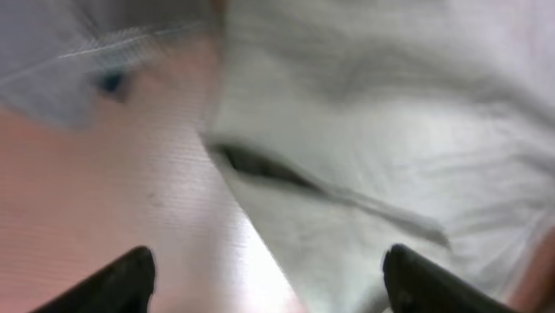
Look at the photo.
What is the distance between the camera and the shorts at [391, 124]? Tell me briefly.
=> 21.5 cm from the camera.
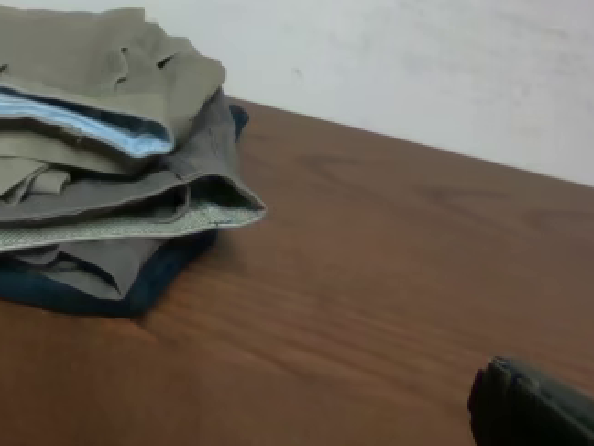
What is the distance between the camera and the surface at [198, 309]? Tell me briefly.
=> 34.9 cm from the camera.
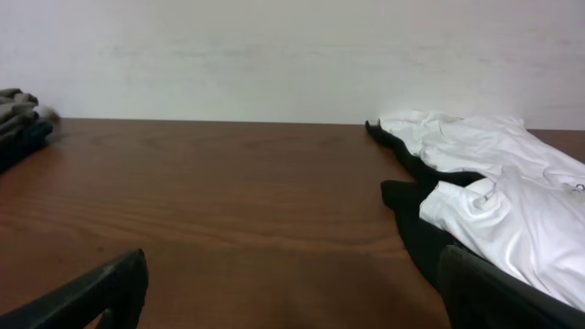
What is the distance between the camera and the white wall at [274, 54]? Tell me briefly.
=> 54.9 cm from the camera.
